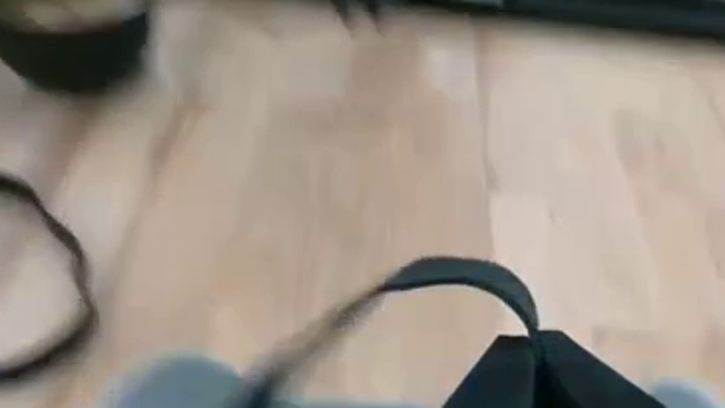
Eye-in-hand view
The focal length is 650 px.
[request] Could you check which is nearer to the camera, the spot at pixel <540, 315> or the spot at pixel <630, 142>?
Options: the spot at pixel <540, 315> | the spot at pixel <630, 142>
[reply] the spot at pixel <540, 315>
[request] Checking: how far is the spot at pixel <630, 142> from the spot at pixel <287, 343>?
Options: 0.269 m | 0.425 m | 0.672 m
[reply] 0.269 m
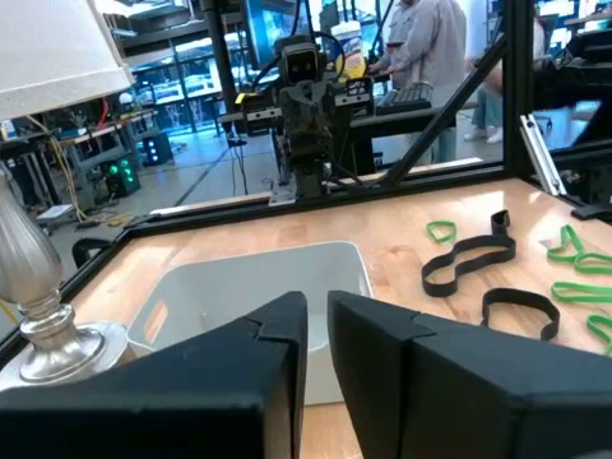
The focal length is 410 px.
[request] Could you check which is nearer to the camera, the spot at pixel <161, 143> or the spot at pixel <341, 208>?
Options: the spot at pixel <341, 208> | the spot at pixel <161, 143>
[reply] the spot at pixel <341, 208>
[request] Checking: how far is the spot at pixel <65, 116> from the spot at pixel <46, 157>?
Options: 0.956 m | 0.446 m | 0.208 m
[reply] 0.446 m
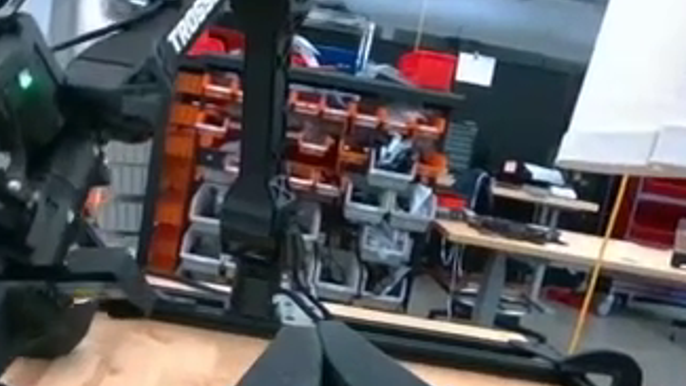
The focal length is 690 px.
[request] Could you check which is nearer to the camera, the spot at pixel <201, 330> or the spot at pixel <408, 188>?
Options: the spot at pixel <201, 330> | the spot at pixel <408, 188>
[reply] the spot at pixel <201, 330>
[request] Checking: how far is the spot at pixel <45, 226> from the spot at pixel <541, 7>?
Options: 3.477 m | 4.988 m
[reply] 4.988 m
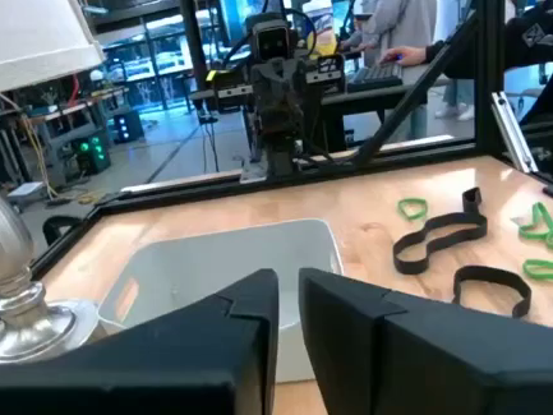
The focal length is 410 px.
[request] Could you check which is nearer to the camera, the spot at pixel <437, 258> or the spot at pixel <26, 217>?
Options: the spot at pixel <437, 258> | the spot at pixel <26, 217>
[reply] the spot at pixel <437, 258>
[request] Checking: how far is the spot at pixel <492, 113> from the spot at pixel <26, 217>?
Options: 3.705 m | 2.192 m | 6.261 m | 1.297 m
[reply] 3.705 m
